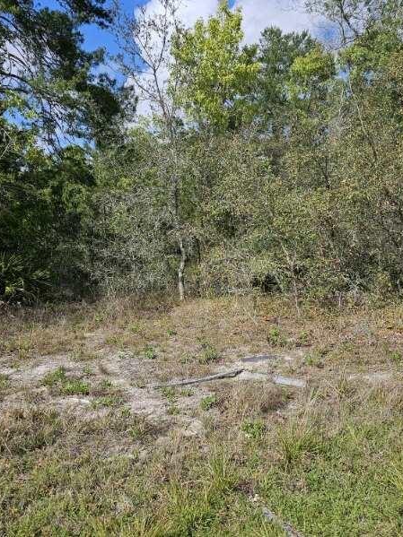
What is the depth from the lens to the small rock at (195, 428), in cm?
360.5
